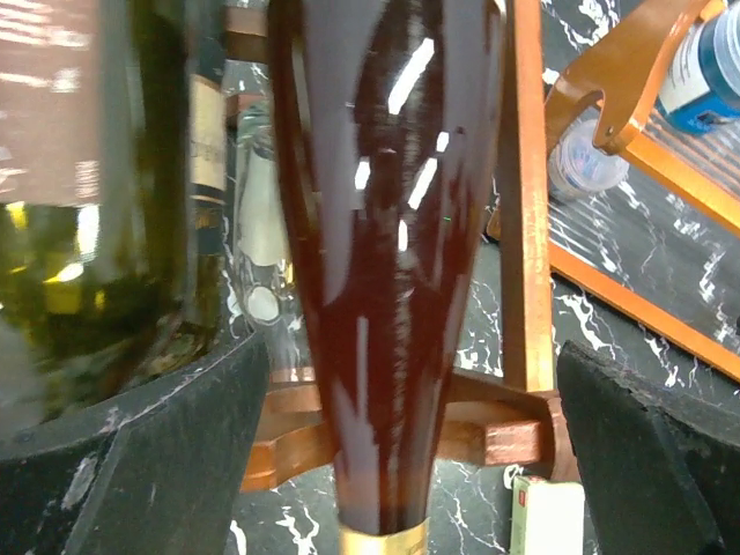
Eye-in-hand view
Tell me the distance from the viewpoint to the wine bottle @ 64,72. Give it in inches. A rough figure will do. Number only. 4
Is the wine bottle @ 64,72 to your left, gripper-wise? yes
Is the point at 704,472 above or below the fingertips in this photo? below
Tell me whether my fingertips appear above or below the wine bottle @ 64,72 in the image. below
